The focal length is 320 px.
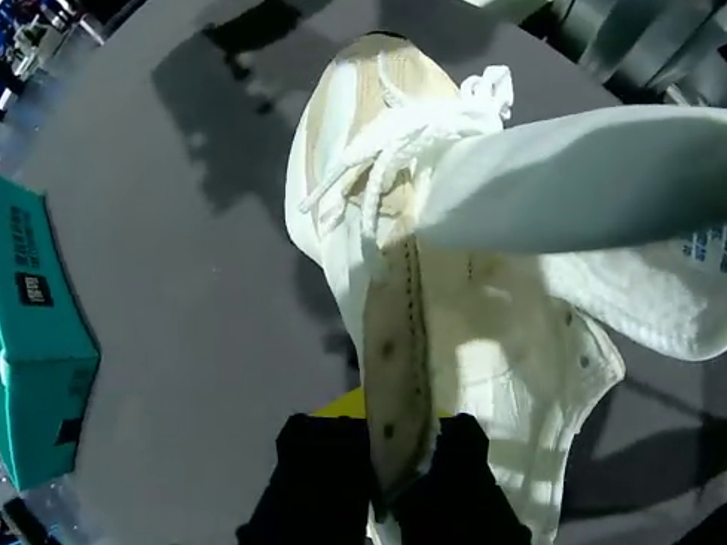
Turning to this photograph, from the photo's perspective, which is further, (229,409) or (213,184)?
(213,184)

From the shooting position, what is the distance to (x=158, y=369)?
255mm

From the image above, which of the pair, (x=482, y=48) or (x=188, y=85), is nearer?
(x=482, y=48)

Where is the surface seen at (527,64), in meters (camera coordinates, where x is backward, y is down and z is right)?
(-0.244, -0.221, 0.165)

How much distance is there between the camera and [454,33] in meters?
0.258

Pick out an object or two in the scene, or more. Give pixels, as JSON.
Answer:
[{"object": "shoe", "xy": [497, 348]}, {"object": "teal box", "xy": [26, 348]}]

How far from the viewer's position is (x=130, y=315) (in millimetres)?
266

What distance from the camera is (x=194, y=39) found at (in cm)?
31.2

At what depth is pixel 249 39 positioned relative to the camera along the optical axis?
0.960 ft

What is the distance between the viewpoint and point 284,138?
0.862ft

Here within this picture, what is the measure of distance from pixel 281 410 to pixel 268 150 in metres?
0.225

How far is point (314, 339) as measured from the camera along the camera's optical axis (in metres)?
0.238

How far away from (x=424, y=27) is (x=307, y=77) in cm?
14.2

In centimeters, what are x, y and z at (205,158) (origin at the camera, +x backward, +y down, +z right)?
(-27.3, -11.3, -16.1)

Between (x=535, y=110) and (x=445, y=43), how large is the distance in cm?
11.9

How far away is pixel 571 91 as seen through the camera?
0.769 ft

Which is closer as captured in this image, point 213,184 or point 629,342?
point 629,342

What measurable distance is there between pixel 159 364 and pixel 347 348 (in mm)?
195
